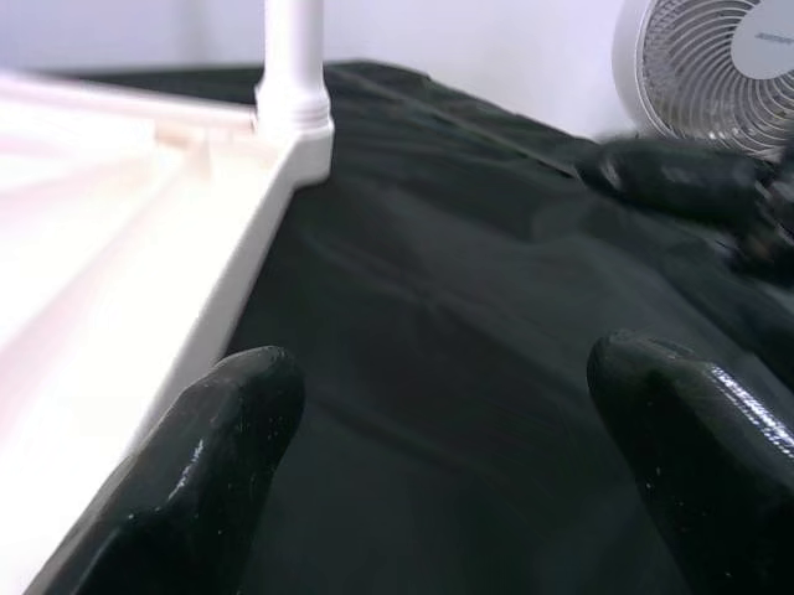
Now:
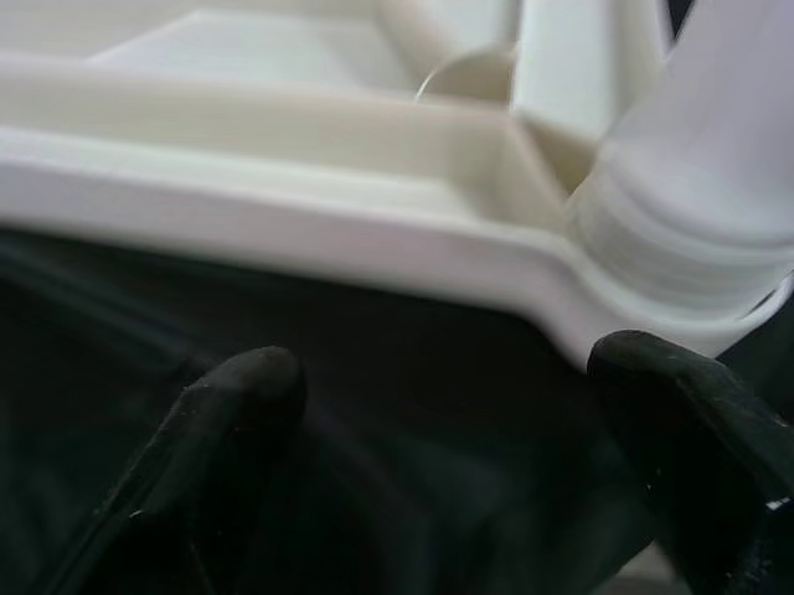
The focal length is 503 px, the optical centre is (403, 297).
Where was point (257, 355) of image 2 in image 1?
on the gripper
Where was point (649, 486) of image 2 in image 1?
on the gripper
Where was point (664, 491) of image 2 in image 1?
on the gripper
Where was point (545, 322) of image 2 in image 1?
moved
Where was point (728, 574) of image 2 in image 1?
on the gripper
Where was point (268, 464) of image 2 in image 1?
on the gripper
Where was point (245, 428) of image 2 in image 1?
on the gripper
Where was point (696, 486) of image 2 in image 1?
on the gripper
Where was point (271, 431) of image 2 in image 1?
on the gripper
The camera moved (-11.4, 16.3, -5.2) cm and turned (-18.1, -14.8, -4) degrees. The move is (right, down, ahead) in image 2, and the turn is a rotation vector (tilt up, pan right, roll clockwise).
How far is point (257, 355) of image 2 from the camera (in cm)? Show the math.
Match in image 1: it moves with the camera, so can't triangulate
Estimated depth: about 9.3 cm
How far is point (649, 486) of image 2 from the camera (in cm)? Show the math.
Match in image 1: it moves with the camera, so can't triangulate
Estimated depth: about 7.6 cm
